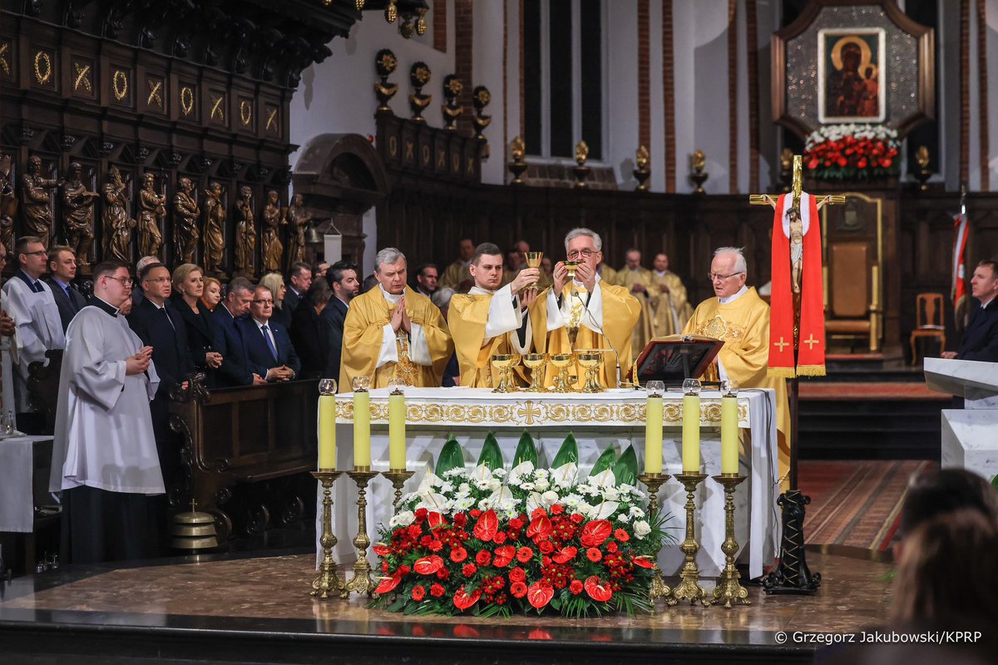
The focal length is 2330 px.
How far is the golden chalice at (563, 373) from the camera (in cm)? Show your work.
Edges: (561, 353), (562, 392)
Actual size ≈ 17.1 cm
Size in pixels = √((562 − 561)² + (392 − 353)²) = 39 px
Distance = focal length × actual size / size in pixels = 2330 × 17.1 / 39 = 1021.6 cm
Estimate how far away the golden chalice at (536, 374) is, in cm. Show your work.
Edges: (534, 352), (534, 391)
Actual size ≈ 17.1 cm
Size in pixels = 391 − 352 = 39 px
Distance = focal length × actual size / size in pixels = 2330 × 17.1 / 39 = 1021.6 cm
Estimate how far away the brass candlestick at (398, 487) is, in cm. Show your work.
Edges: (395, 469), (395, 508)
Actual size ≈ 15.6 cm
Size in pixels = 508 − 469 = 39 px
Distance = focal length × actual size / size in pixels = 2330 × 15.6 / 39 = 932.0 cm
